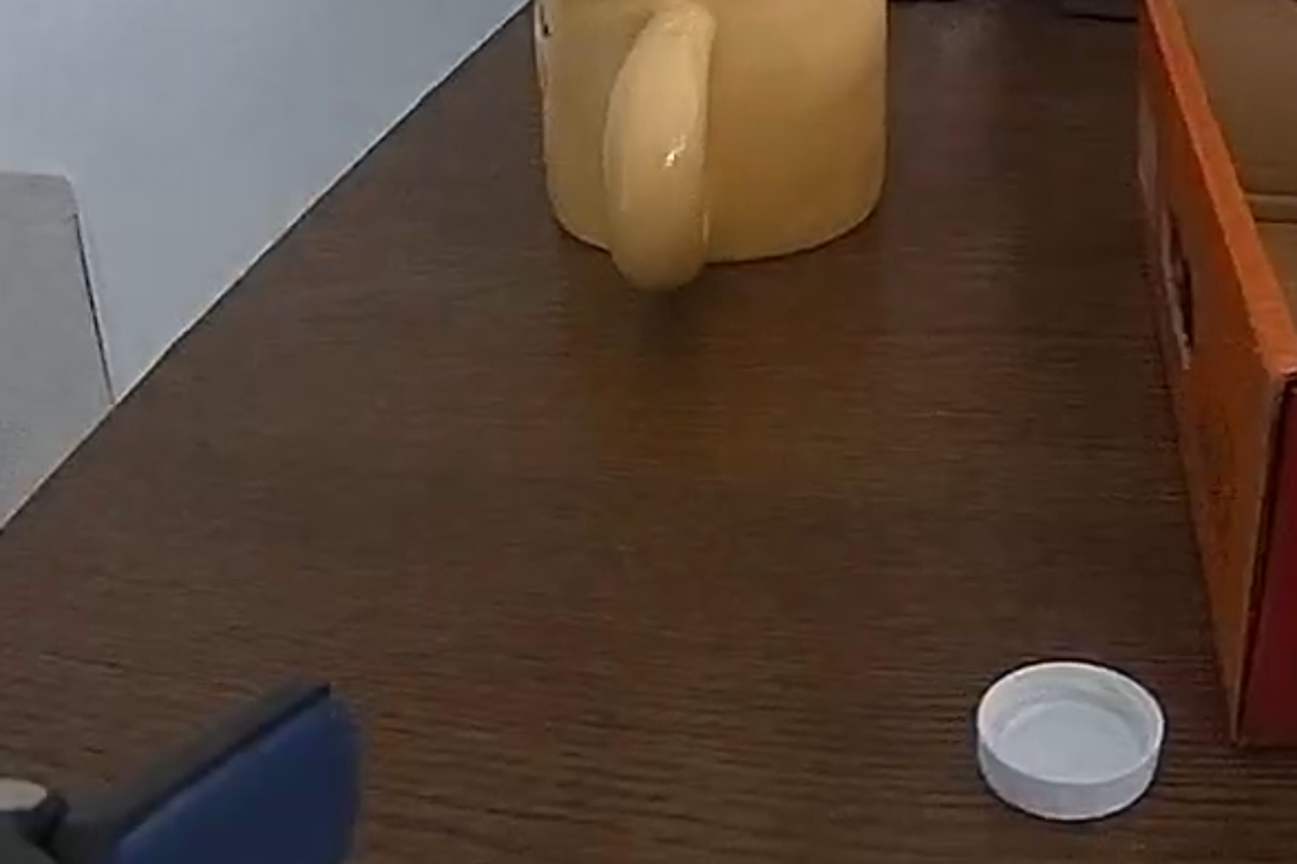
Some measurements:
Moving the yellow mug @ (714, 100) over to the white bottle cap @ (1068, 743) requires a horizontal shift in the frame to the right.
Vertical direction of the yellow mug @ (714, 100) from the white bottle cap @ (1068, 743) in the frame: up
toward the white bottle cap @ (1068, 743), the camera-relative depth direction for the yellow mug @ (714, 100): closer
